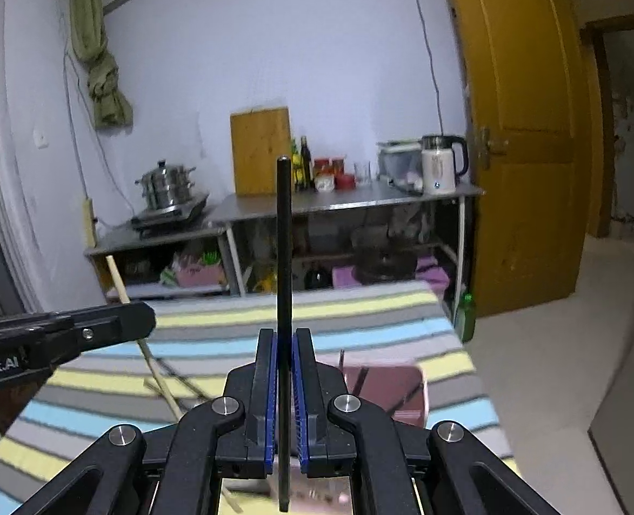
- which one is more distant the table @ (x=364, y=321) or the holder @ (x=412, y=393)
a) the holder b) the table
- b
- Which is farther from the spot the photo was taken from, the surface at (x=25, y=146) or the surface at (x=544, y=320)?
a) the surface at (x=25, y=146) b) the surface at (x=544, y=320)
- b
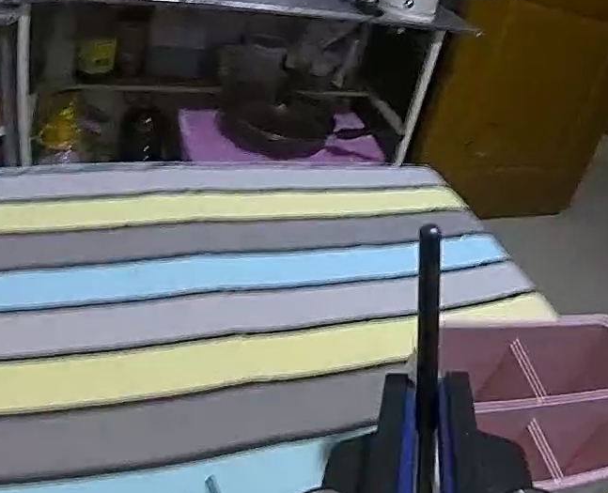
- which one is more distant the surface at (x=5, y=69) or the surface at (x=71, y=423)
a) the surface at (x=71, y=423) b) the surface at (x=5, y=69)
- b
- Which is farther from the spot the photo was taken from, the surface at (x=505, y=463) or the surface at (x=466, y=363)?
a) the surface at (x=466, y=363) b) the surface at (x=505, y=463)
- a
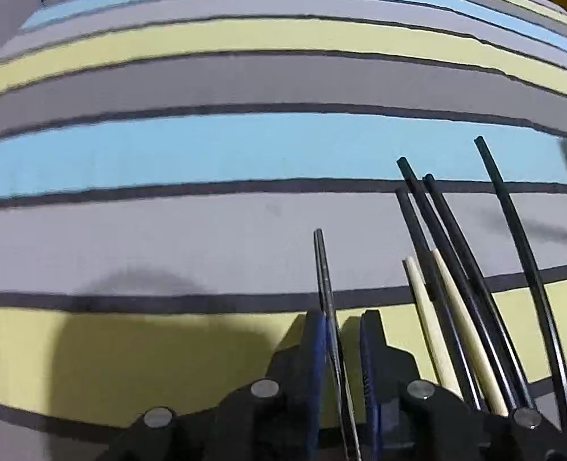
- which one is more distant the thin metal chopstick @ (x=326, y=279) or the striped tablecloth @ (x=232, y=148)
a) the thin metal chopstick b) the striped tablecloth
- b
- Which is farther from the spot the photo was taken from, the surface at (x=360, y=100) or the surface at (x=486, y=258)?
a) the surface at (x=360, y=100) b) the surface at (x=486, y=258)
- a
